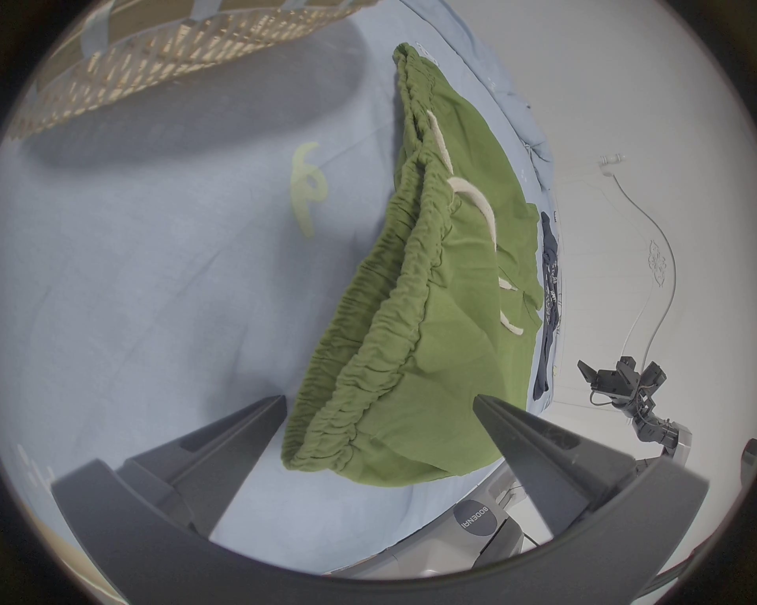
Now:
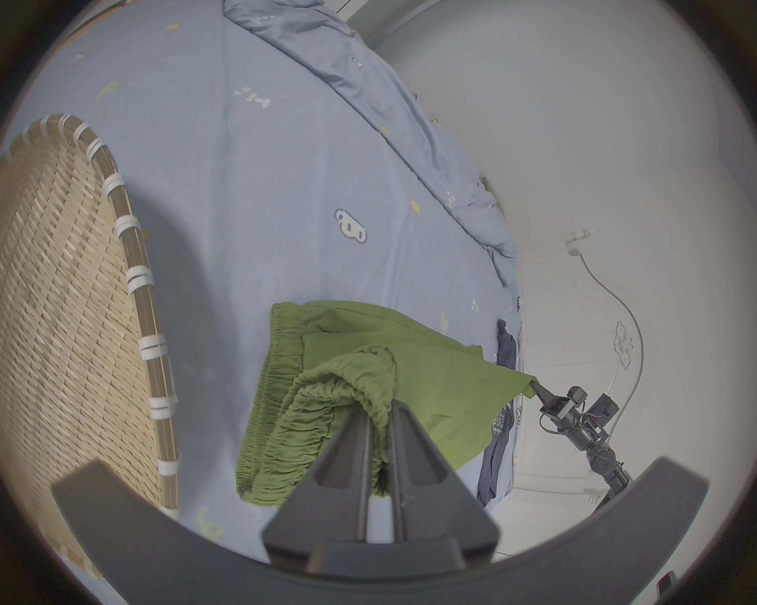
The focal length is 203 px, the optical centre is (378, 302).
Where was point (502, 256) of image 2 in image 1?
[539, 158]
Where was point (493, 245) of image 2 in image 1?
[531, 144]
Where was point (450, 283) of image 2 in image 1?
[502, 140]
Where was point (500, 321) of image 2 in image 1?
[544, 214]
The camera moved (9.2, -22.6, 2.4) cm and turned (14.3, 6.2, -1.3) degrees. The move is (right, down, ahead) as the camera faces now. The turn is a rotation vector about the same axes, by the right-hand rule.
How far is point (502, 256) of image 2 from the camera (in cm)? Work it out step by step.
Match in image 1: (539, 158)
Lens distortion: too large to triangulate
Estimated depth ≈ 78.5 cm
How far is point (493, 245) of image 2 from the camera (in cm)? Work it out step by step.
Match in image 1: (531, 144)
Lens distortion: too large to triangulate
Estimated depth ≈ 72.7 cm
